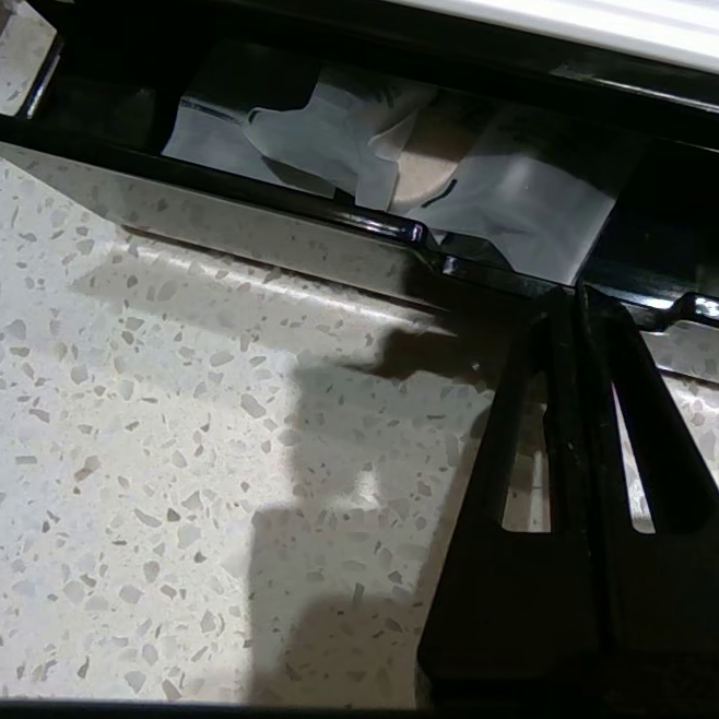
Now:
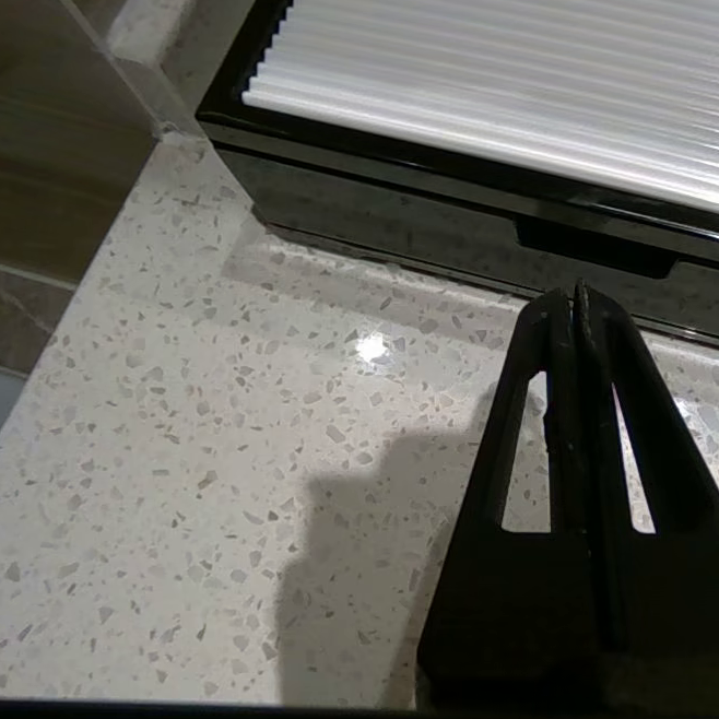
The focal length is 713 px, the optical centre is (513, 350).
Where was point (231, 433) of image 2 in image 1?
[115, 407]
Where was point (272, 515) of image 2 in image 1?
[172, 514]
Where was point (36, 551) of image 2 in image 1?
out of view
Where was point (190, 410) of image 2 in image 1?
[63, 376]
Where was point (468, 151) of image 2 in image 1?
out of view
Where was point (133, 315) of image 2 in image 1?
out of view
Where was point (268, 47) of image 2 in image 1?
out of view
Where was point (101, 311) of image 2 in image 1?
out of view
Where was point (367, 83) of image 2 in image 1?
out of view
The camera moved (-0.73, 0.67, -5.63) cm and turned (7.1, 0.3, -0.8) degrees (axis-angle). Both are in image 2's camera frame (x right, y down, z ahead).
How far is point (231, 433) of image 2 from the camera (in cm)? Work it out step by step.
In image 1: (115, 407)
Lens distortion: small
With the camera's turn undone = (115, 407) rotated by (-7.1, -0.3, 0.8) degrees = (102, 492)
Disparity in x = 102 - 231 = -129 px
Pixels from centre = 102 - 513 = -411 px
Depth = (focal length · move right - pixels from centre · move ahead) / disparity = (713 · (-0.73) - (-411) · (-5.63)) / (-129) = (-520.49 - 2313.93) / (-129) = -2834.42 / (-129) = 22.0 cm
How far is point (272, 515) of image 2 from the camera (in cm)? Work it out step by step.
In image 1: (172, 514)
Lens distortion: small
With the camera's turn undone = (172, 514) rotated by (-7.1, -0.3, 0.8) degrees = (152, 606)
Disparity in x = 152 - 272 = -120 px
Pixels from centre = 152 - 513 = -361 px
Depth = (focal length · move right - pixels from centre · move ahead) / disparity = (713 · (-0.73) - (-361) · (-5.63)) / (-120) = (-520.49 - 2032.43) / (-120) = -2552.92 / (-120) = 21.3 cm
